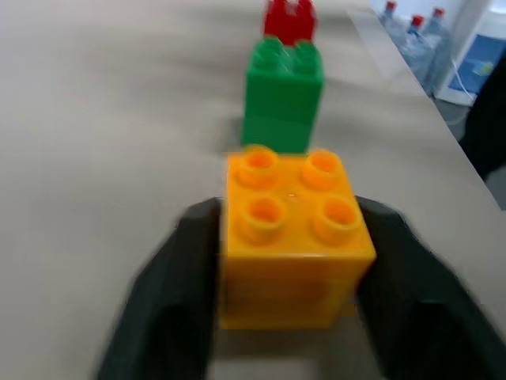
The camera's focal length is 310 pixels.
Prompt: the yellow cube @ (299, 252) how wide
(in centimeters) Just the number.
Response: 3.3

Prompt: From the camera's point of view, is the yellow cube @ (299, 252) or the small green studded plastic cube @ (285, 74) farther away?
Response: small green studded plastic cube

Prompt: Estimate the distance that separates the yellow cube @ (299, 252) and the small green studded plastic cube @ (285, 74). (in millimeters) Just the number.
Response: 79

